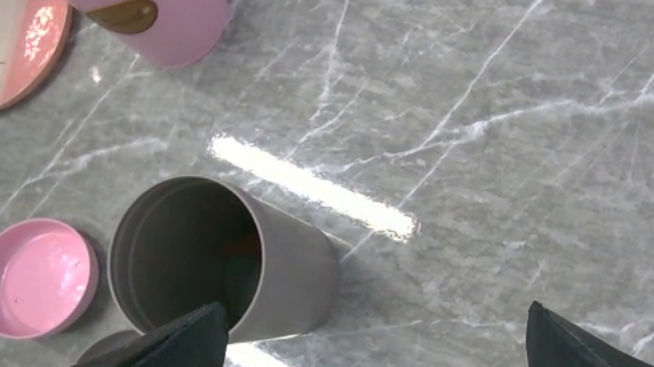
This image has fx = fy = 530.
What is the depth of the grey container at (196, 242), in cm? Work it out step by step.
Real size ≈ 17.5 cm
Edge pixels: (111, 247), (339, 273)
Apparent size = √((339 − 111)² + (273 − 247)²) = 229 px
Depth = focal length × real size / apparent size = 530 × 17.5 / 229 = 40.5 cm
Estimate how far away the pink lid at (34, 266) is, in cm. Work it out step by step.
Real size ≈ 11.0 cm
Edge pixels: (34, 219), (34, 336)
Apparent size = 336 − 219 = 117 px
Depth = focal length × real size / apparent size = 530 × 11.0 / 117 = 49.8 cm
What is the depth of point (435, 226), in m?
0.442
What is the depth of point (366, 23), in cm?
47.5
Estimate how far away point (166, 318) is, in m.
0.348
